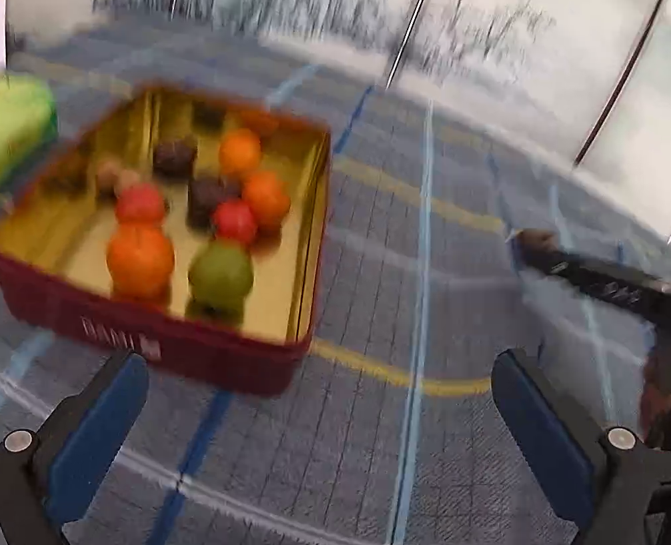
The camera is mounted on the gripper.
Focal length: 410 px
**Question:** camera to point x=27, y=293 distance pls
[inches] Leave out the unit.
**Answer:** 6.3

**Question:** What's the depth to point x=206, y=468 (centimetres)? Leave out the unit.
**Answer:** 17.2

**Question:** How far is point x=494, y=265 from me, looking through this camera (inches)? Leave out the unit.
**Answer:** 14.3

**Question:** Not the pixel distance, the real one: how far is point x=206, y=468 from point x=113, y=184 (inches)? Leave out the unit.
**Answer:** 8.1

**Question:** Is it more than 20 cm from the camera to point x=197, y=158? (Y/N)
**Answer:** Y

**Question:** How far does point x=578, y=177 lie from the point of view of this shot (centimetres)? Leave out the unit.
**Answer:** 74.9

